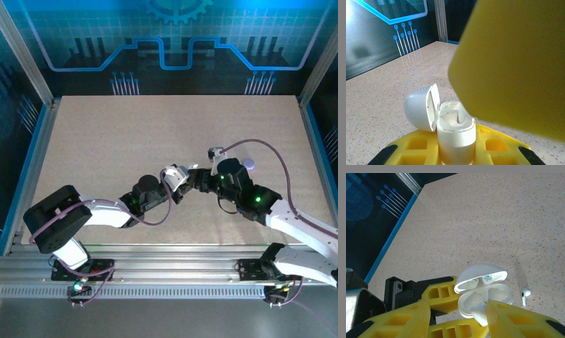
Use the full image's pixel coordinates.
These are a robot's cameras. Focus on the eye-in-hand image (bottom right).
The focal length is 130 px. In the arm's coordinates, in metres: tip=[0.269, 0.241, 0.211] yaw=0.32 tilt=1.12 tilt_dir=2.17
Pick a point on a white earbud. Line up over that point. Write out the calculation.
White earbud: pixel (524, 293)
Spot straight below the gripper: (470, 312)
Offset right in the picture: about 0.033 m
Offset up in the picture: about 0.055 m
Picture right, in the arm's axes = (cos(yaw), sin(yaw)) = (cos(0.32), sin(0.32)) = (0.949, 0.315)
Picture up, in the arm's axes = (-sin(yaw), cos(yaw)) = (-0.315, 0.949)
Move = offset right * picture right + offset up * picture up = 0.033 * (0.949, 0.315) + 0.055 * (-0.315, 0.949) = (0.014, 0.063) m
Goal = tip + move = (0.269, 0.241) + (0.014, 0.063) = (0.283, 0.304) m
Length of the move = sqrt(0.014^2 + 0.063^2) = 0.065 m
Lined up already (within 0.02 m)? 0.065 >= 0.02, so no
